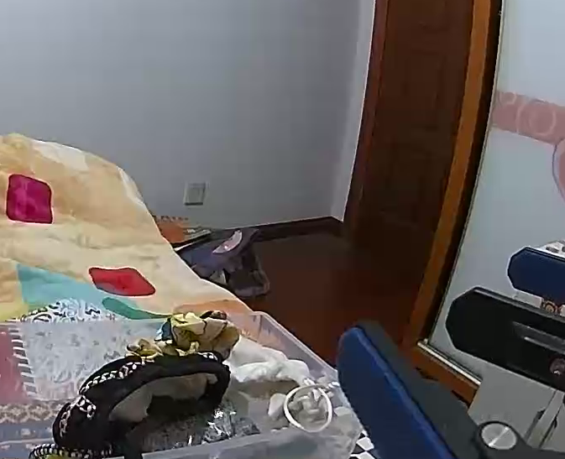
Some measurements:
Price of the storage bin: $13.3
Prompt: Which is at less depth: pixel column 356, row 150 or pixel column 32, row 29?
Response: pixel column 32, row 29

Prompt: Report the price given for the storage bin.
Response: The storage bin costs $13.3.

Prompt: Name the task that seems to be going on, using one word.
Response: Sorting

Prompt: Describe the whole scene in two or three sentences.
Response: A clear plastic bin holding a black patterned headband, a yellow scrunchie and some white items sits in front of a bed with a colorful blanket. Behind it are a plain grey wall, a dark wooden floor and a brown wooden door. Blue and black gripper parts show at the lower right.

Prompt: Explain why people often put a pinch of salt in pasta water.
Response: Salt seasons the pasta as it cooks, giving it more flavor.

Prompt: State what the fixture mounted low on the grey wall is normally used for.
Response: Plugging in electrical devices

